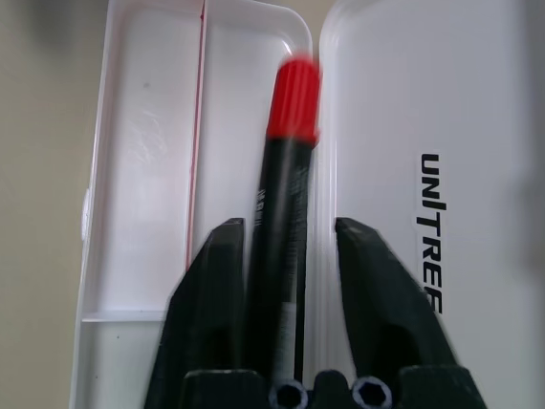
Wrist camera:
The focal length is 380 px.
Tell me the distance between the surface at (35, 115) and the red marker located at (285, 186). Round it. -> about 10 centimetres
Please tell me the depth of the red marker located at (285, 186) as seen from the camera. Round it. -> about 12 centimetres
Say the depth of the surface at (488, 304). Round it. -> about 10 centimetres
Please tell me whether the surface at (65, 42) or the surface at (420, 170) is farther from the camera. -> the surface at (65, 42)
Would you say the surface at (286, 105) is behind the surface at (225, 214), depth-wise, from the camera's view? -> no
